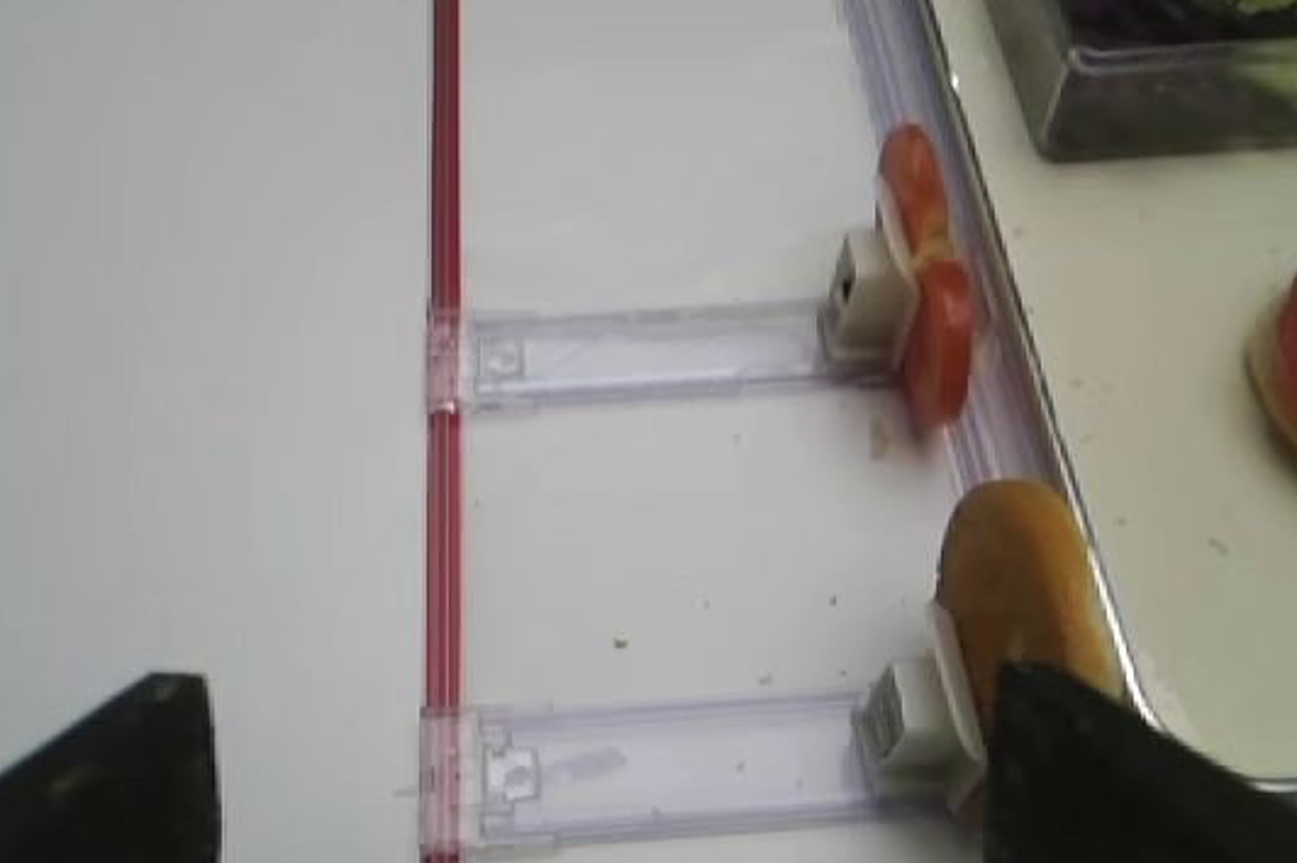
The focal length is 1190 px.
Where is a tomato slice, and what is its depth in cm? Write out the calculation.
Location: (937, 366)
Edge pixels: (933, 428), (943, 260)
Span in the image = sqrt((943 - 933)^2 + (428 - 260)^2) = 168 px
True span: about 4.8 cm
Depth = focal length * true span / span in the image = 1190 * 4.8 / 168 = 34.0 cm
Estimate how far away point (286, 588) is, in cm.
35.8
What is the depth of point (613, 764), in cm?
32.9
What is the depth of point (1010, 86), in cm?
45.4
